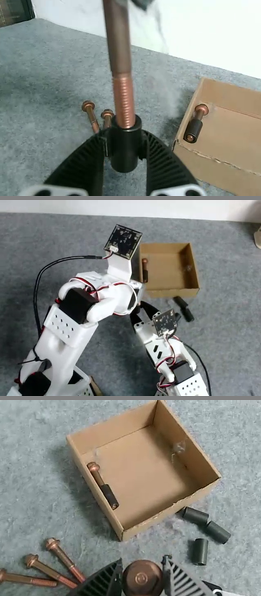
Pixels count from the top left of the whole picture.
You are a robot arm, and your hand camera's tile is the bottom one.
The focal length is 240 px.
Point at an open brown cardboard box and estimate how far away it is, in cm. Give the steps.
Location: (193, 459)
Edges: (118, 415), (172, 514)
Apparent size = sqrt((172 - 118)**2 + (514 - 415)**2) = 113 px
Real size ~ 15.9 cm
Depth = focal length * real size / apparent size = 240 * 15.9 / 113 = 33.8 cm
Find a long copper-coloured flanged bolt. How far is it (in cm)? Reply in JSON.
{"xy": [142, 581], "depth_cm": 12.2}
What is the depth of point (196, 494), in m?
0.32
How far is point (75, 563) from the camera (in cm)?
31.6
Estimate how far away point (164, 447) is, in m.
0.39
